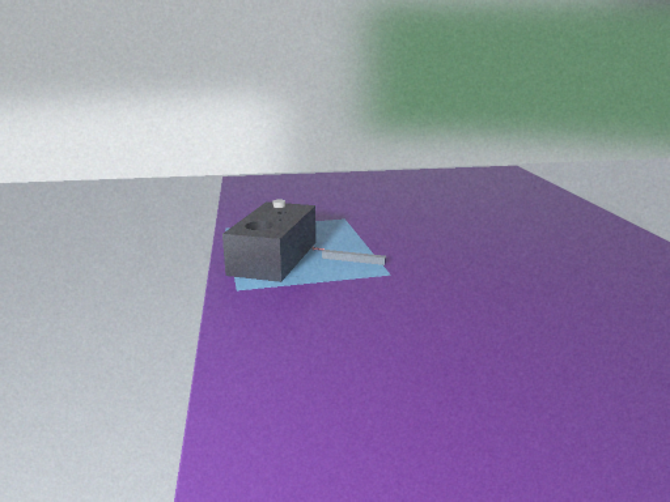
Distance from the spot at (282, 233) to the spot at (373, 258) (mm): 169
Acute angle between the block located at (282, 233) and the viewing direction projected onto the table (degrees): 15
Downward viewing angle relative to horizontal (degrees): 21
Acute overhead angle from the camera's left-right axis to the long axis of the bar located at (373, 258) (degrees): 16
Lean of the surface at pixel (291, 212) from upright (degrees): 90
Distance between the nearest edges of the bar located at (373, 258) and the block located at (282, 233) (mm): 34
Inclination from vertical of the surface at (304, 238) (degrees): 0
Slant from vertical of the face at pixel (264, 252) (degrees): 0
